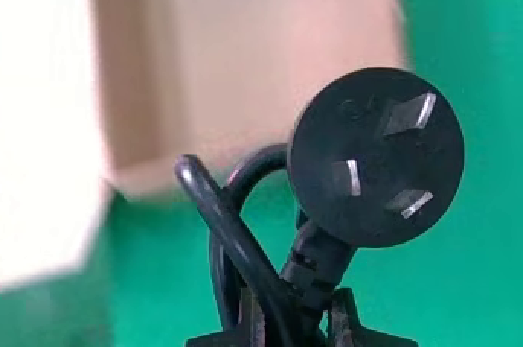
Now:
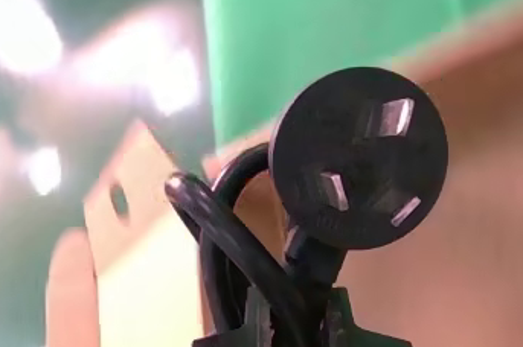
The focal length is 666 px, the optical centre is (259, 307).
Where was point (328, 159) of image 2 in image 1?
moved
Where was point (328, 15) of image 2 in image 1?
out of view
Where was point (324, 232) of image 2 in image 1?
moved
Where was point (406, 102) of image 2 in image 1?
moved
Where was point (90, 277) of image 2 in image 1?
out of view
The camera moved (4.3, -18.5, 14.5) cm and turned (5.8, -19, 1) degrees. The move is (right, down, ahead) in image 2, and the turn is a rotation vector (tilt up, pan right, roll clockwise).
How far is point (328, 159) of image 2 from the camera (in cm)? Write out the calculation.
In image 1: it moved, so can't triangulate
Estimated depth ≈ 14.1 cm
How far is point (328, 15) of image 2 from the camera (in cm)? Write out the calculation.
In image 1: out of view, so can't triangulate
Estimated depth ≈ 32.8 cm
